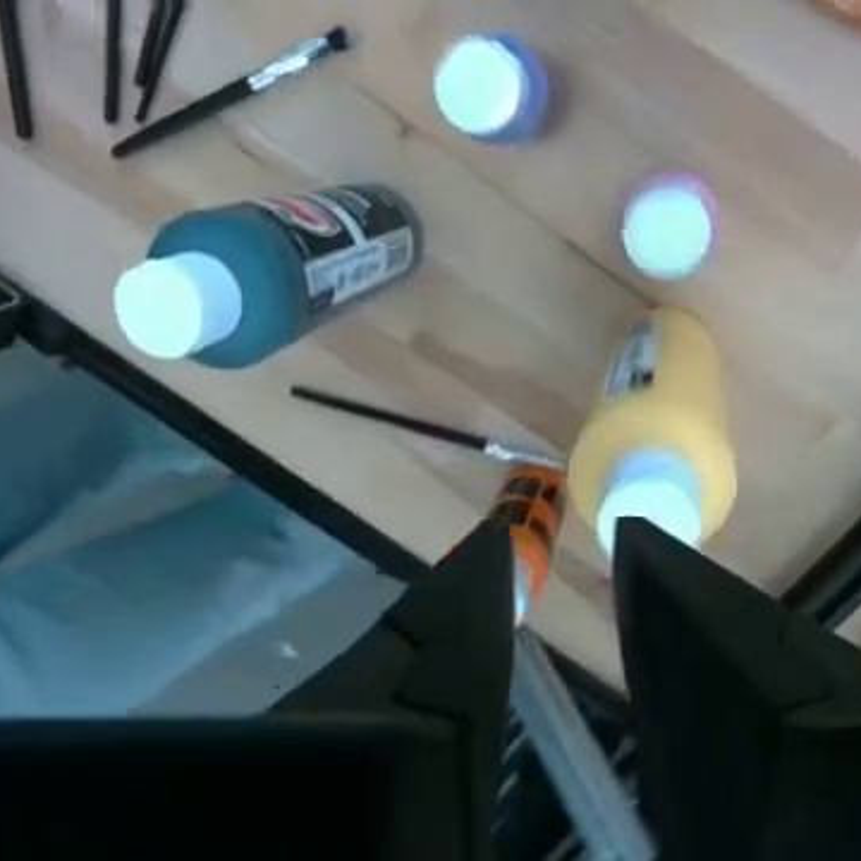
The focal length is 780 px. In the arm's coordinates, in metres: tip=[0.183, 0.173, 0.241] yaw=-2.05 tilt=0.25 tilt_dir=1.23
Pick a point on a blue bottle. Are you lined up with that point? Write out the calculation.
Blue bottle: at (257, 266)
Going straight down, the gripper lands at: (672, 252)
Gap right in the image ~ -0.115 m
Gap up in the image ~ 0.015 m
Image right, in the arm's axes = (cos(yaw), sin(yaw)) = (cos(-2.05), sin(-2.05)) = (-0.461, -0.887)
Image up, in the arm's axes = (-sin(yaw), cos(yaw)) = (0.887, -0.461)
Move = gap right * image right + gap up * image up = -0.115 * (-0.461, -0.887) + 0.015 * (0.887, -0.461) = (0.066, 0.095) m
New position = tip + move = (0.183, 0.173) + (0.066, 0.095) = (0.249, 0.268) m
Length of the move = sqrt(0.066**2 + 0.095**2) = 0.116 m
Lined up (within 0.02 m)? 0.116 >= 0.02, so no
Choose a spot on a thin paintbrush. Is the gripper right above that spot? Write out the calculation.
Thin paintbrush: at (331, 44)
Going straight down, the gripper lands at: (672, 252)
Gap right in the image ~ -0.148 m
Gap up in the image ~ 0.083 m
Image right, in the arm's axes = (cos(yaw), sin(yaw)) = (cos(-2.05), sin(-2.05)) = (-0.461, -0.887)
Image up, in the arm's axes = (-sin(yaw), cos(yaw)) = (0.887, -0.461)
Move = gap right * image right + gap up * image up = -0.148 * (-0.461, -0.887) + 0.083 * (0.887, -0.461) = (0.142, 0.093) m
New position = tip + move = (0.183, 0.173) + (0.142, 0.093) = (0.325, 0.266) m
Length of the move = sqrt(0.142**2 + 0.093**2) = 0.170 m
Lined up (within 0.02 m)? 0.170 >= 0.02, so no
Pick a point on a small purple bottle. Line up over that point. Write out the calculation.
Small purple bottle: at (491, 72)
Going straight down, the gripper lands at: (672, 252)
Gap right in the image ~ -0.053 m
Gap up in the image ~ 0.068 m
Image right, in the arm's axes = (cos(yaw), sin(yaw)) = (cos(-2.05), sin(-2.05)) = (-0.461, -0.887)
Image up, in the arm's axes = (-sin(yaw), cos(yaw)) = (0.887, -0.461)
Move = gap right * image right + gap up * image up = -0.053 * (-0.461, -0.887) + 0.068 * (0.887, -0.461) = (0.085, 0.016) m
New position = tip + move = (0.183, 0.173) + (0.085, 0.016) = (0.268, 0.189) m
Length of the move = sqrt(0.085**2 + 0.016**2) = 0.086 m
Already lined up (within 0.02 m)? 0.086 >= 0.02, so no
